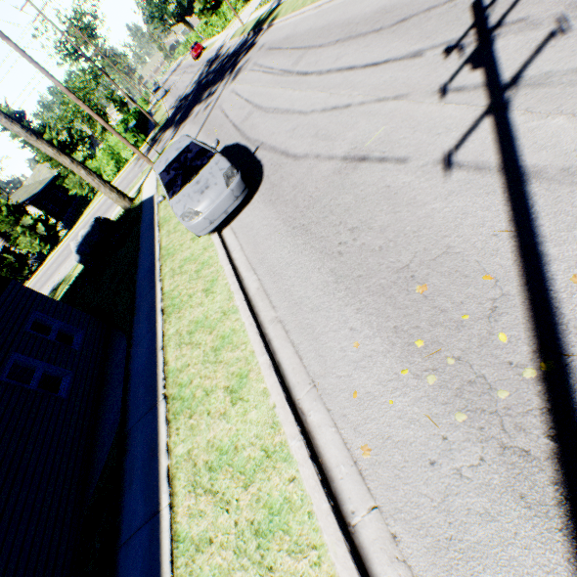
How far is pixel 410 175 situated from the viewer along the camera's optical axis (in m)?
4.55

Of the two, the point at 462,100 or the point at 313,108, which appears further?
the point at 313,108

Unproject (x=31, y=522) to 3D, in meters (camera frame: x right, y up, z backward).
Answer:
(-5.28, -4.82, -6.26)

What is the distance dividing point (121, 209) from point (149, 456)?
18.4 m

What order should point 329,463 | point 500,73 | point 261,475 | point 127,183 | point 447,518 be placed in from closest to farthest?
point 447,518 < point 329,463 < point 261,475 < point 500,73 < point 127,183

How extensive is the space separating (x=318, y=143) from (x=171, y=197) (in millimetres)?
3828

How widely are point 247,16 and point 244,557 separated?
42.8m

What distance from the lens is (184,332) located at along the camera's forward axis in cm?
613

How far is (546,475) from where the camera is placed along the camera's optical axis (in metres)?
2.11

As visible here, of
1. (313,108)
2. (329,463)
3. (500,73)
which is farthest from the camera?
(313,108)

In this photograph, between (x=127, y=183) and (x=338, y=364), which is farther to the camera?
(x=127, y=183)

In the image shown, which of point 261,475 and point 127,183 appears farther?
point 127,183

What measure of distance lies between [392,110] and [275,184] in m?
2.80

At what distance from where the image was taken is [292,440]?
3340mm

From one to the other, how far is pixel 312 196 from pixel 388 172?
5.06 ft

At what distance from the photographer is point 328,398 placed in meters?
3.48

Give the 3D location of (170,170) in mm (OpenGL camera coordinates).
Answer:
(-3057, 3042, -8153)

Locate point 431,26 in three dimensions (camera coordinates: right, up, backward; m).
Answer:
(2.89, 5.28, -6.50)

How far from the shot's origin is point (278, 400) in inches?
148

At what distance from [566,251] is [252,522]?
3903 millimetres

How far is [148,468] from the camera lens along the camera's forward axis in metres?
4.62

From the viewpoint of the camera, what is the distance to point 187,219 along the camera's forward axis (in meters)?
7.42

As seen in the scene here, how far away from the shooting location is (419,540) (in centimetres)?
234
